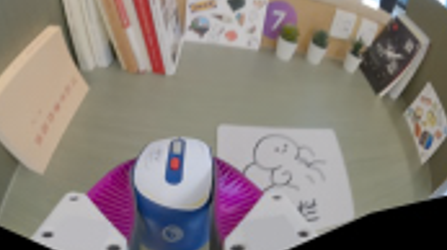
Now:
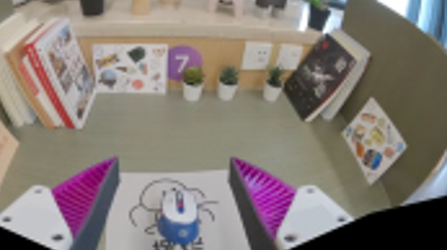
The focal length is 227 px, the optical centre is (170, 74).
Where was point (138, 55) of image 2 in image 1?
[237, 3]
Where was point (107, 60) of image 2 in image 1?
[202, 5]
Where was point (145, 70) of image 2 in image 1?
[242, 21]
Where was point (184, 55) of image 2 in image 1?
[282, 11]
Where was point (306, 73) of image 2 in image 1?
[379, 50]
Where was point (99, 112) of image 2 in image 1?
[189, 60]
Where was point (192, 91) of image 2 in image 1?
[287, 49]
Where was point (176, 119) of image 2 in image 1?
[274, 76]
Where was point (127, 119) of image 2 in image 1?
[224, 70]
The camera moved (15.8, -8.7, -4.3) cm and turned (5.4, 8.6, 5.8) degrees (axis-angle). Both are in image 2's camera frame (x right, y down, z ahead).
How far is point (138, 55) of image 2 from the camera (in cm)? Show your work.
In image 1: (237, 3)
Lens distortion: too large to triangulate
Depth: about 62.1 cm
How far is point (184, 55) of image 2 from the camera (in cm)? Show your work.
In image 1: (282, 11)
Lens distortion: too large to triangulate
Depth: about 63.4 cm
